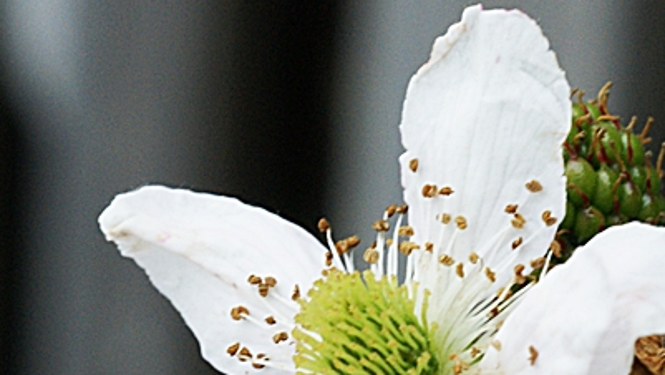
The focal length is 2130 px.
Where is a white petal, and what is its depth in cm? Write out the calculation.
Position in the image: (483, 150)
Edges: (468, 279), (498, 12)
Span in the image = √((498 - 468)² + (279 - 12)²) = 269 px
Real span ≈ 1.4 cm
Distance from the camera = focal length × real span / span in the image = 2130 × 1.4 / 269 = 11.1 cm
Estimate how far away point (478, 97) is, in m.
0.108
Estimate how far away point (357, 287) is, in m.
0.110
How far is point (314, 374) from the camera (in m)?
0.110
